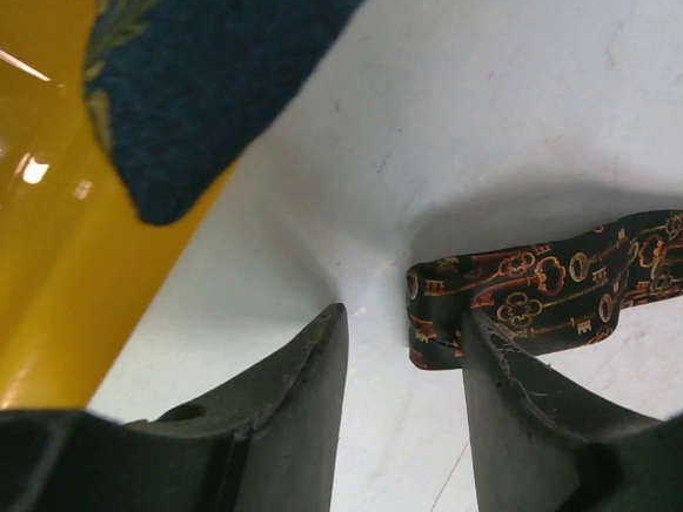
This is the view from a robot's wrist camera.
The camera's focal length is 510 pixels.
Tell me which of the spot at pixel [620, 296] and the spot at pixel [614, 0] is more distant from the lens. -> spot at pixel [620, 296]
Judge whether the spot at pixel [60, 368] lies more than 27 centimetres away from the camera. Answer yes or no. -> No.
How far off is the spot at pixel [480, 177] from the spot at pixel [41, 184], in centimeters? Leave out the unit. -> 10.6
In this image, which is closer: the spot at pixel [480, 177] or the spot at pixel [333, 390]? -> spot at pixel [333, 390]
Tell me how far it is between the spot at pixel [614, 0] and the spot at pixel [333, 390]. [centimeters] Leave out the unit. -> 12.7
